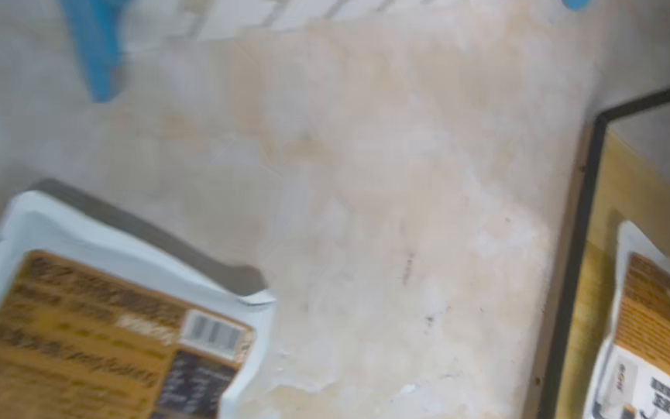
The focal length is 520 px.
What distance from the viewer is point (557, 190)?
304 mm

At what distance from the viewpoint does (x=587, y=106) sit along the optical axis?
0.327 metres

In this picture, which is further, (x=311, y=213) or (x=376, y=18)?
(x=376, y=18)

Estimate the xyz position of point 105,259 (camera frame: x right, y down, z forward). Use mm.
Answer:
(-75, 15, 198)

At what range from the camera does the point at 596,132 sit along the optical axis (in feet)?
1.023

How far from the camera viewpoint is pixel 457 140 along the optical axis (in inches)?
10.92

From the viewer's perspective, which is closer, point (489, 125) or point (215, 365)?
point (215, 365)

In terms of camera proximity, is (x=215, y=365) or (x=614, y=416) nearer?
(x=215, y=365)

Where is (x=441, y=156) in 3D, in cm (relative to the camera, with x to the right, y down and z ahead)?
(5.8, -2.6, 27.1)

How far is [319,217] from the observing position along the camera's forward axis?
239 mm

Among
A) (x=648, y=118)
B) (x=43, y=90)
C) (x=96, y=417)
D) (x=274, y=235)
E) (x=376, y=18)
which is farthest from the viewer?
(x=648, y=118)

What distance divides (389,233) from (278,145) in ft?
0.213

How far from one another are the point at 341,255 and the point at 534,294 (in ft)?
0.399

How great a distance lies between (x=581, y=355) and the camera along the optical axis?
0.921ft

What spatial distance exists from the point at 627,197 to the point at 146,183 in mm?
281

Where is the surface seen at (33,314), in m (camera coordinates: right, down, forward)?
(-0.091, 0.030, 0.186)

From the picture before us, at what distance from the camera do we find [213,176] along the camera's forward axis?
0.735ft

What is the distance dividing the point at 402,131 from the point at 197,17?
10.6 cm

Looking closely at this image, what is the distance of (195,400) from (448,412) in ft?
0.393

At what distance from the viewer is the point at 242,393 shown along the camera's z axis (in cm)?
21.5

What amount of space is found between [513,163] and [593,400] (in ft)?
0.429

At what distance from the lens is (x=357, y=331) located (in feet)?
0.785

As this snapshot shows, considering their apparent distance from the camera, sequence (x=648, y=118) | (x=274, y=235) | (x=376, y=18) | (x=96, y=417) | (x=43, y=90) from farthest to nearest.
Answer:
1. (x=648, y=118)
2. (x=376, y=18)
3. (x=274, y=235)
4. (x=43, y=90)
5. (x=96, y=417)
